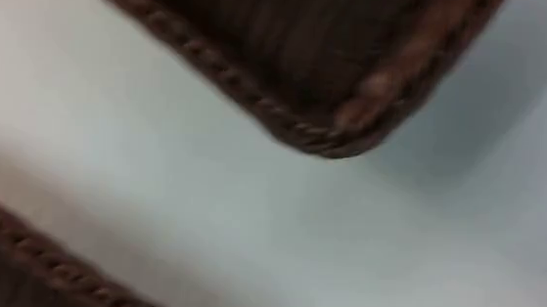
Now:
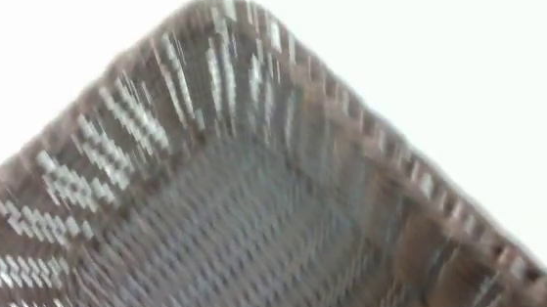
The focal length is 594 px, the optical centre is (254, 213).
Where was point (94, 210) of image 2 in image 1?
out of view
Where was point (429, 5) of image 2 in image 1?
[63, 54]
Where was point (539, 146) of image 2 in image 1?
[173, 162]
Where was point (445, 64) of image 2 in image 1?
[87, 106]
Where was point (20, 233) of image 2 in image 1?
out of view
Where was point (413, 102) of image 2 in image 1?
[68, 147]
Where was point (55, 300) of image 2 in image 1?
out of view
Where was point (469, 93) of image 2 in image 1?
[111, 128]
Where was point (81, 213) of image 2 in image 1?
out of view
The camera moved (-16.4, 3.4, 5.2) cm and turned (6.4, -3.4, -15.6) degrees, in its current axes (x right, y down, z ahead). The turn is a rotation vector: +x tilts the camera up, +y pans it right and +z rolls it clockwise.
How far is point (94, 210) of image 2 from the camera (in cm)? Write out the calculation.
Match in image 1: out of view, so can't triangulate
Estimated depth ≈ 30.0 cm
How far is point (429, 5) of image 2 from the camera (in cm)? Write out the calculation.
Match in image 1: (63, 54)
Lens distortion: small
With the camera's turn undone = (63, 54) rotated by (-6.4, 3.4, 15.6) degrees = (144, 86)
Shift in x = 144 − 429 = -285 px
Pixels from centre = 144 − 254 = -110 px
Depth = (focal length × move right − pixels from centre × move ahead) ÷ shift = (594 × (-16.4) − (-110) × 5.2) ÷ (-285) = (-9741.6 − (-572)) ÷ (-285) = -9169.6 ÷ (-285) = 32.2 cm
